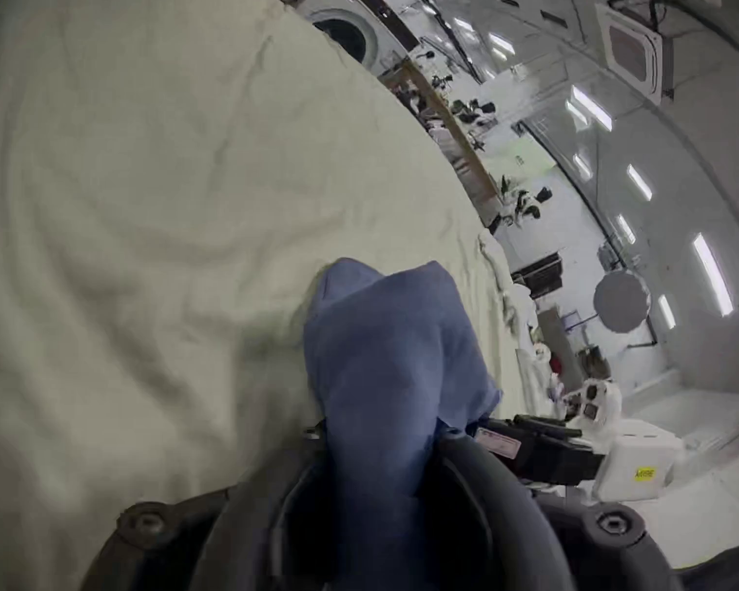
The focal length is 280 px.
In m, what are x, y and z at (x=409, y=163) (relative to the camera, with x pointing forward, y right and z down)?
(0.473, 0.072, -0.243)

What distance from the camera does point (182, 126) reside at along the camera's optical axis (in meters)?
0.114

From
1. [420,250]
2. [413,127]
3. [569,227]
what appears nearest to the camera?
[420,250]

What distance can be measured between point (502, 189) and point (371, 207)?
14.142 ft

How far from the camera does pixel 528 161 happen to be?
4315 millimetres

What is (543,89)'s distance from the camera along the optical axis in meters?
4.676

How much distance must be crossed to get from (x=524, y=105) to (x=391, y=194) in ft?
25.284

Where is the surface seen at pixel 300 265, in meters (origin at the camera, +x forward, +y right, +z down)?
(0.158, -0.040, -0.018)

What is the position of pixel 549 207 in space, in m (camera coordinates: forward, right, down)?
(4.660, 3.623, -1.780)

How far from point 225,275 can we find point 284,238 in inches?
1.90

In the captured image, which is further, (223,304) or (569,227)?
(569,227)

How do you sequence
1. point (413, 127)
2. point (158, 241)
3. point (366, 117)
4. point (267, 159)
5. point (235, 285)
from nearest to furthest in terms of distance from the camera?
point (158, 241) < point (235, 285) < point (267, 159) < point (366, 117) < point (413, 127)

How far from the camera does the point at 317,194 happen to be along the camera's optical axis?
198mm

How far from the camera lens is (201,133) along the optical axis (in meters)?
0.125

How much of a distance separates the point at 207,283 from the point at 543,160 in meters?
5.784

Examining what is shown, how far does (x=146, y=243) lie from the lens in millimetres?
88

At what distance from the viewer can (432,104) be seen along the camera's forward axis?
1453 mm

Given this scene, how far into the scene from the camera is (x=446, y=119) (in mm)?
1560

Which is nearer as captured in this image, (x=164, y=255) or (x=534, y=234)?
(x=164, y=255)

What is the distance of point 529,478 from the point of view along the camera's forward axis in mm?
162

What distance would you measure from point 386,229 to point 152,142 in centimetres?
21.6

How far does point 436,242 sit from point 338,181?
20.5 centimetres

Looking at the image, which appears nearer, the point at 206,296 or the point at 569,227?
the point at 206,296
